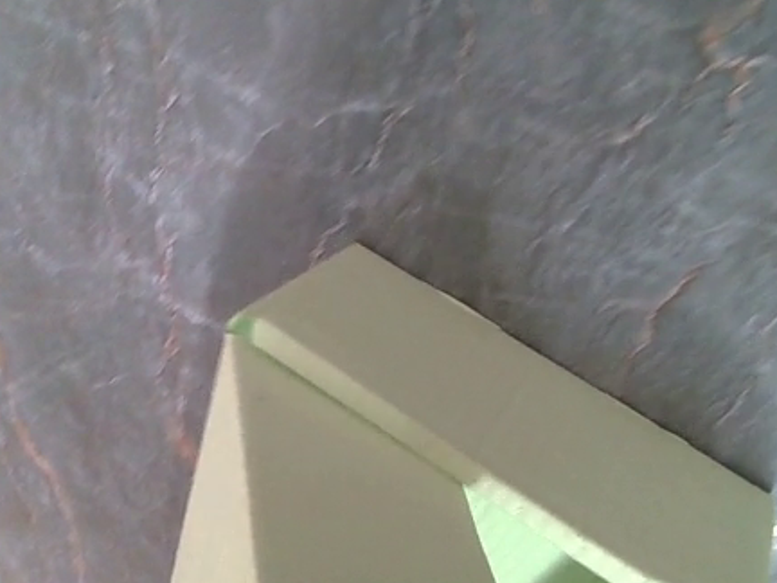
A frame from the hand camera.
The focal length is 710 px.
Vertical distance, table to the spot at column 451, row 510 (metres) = 0.047
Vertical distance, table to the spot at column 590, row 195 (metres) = 0.000
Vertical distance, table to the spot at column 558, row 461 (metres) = 0.027
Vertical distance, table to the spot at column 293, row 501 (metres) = 0.065
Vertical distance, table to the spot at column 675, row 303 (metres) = 0.000
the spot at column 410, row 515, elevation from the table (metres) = 0.053
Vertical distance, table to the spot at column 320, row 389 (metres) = 0.040
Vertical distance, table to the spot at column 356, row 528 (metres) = 0.062
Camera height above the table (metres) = 0.126
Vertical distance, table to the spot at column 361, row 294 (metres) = 0.017
